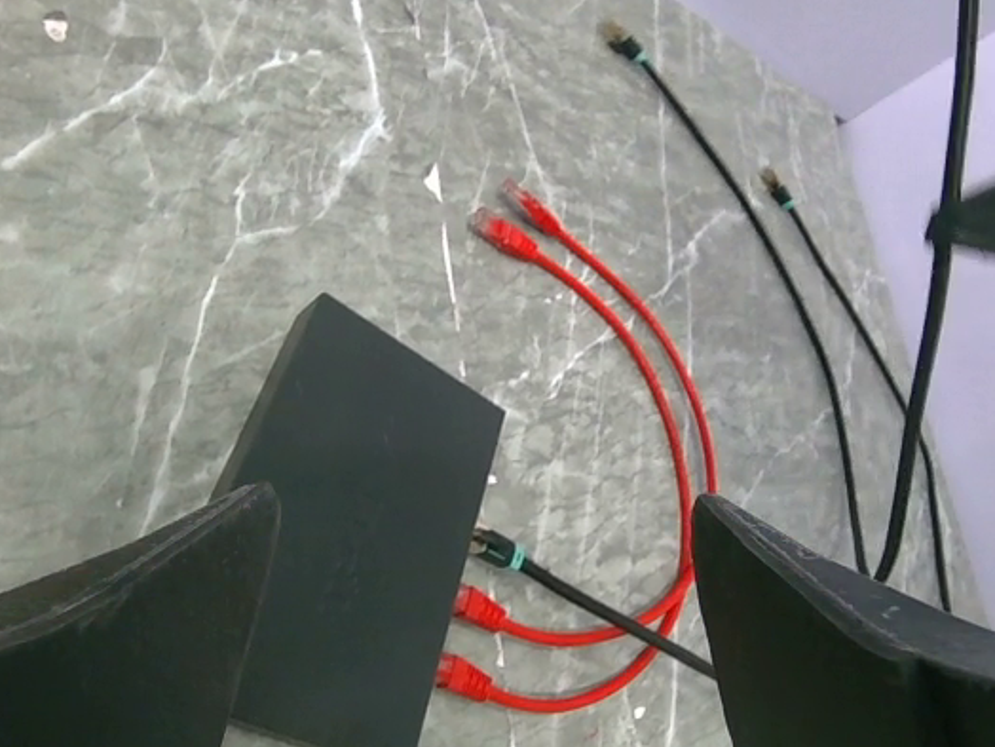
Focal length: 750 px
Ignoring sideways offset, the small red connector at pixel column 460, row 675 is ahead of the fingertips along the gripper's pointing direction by 29 millimeters.
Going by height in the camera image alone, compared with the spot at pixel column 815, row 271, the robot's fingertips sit lower.
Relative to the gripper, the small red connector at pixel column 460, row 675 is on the left.
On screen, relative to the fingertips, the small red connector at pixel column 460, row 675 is lower.
